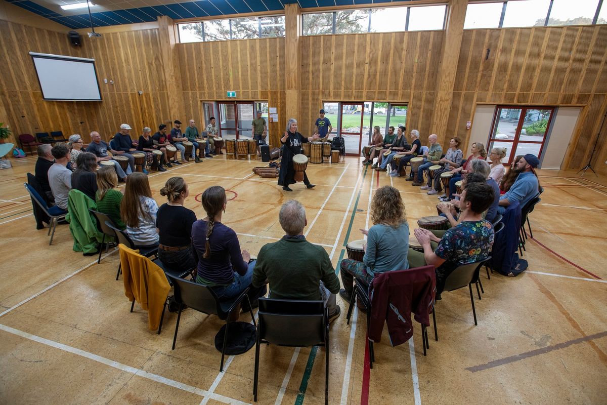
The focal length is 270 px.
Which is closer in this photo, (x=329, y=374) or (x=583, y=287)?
(x=329, y=374)

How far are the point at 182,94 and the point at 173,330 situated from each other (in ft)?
41.9

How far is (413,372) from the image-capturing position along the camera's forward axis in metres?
2.30

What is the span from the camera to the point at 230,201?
20.8 ft

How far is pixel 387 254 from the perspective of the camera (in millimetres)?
2355

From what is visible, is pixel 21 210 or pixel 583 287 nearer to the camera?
pixel 583 287

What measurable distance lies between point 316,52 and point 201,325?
11104 mm

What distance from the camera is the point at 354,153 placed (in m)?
12.5

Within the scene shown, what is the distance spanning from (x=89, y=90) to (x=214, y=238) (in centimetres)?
1539

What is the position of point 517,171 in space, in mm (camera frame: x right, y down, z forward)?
(3290, -470, 4133)

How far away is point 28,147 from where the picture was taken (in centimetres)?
1148

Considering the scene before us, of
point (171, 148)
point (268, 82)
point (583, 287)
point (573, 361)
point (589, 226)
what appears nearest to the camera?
point (573, 361)

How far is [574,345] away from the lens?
8.45 feet

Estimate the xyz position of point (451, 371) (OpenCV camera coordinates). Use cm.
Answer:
(127, 145, 230)

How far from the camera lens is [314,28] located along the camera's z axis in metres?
10.9

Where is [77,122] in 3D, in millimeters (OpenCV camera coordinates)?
(-11138, -3920, 13242)

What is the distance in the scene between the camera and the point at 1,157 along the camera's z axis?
10.0 meters

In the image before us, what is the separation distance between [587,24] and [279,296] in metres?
13.0

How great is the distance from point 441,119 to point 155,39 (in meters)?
12.9

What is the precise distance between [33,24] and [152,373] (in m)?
16.5

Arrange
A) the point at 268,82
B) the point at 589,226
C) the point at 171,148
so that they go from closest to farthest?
the point at 589,226, the point at 171,148, the point at 268,82

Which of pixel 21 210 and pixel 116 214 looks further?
pixel 21 210

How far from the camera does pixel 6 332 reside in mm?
2664
